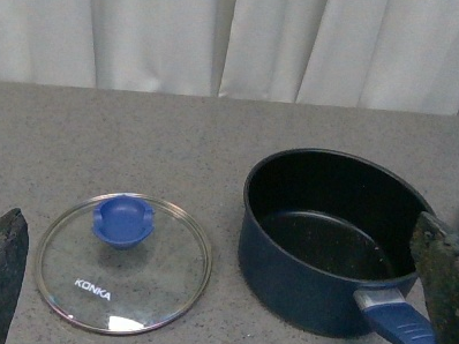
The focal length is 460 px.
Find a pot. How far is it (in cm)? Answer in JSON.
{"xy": [329, 218], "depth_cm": 50.1}
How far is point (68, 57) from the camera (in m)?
0.707
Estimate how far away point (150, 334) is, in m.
0.384
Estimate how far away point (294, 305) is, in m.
0.379
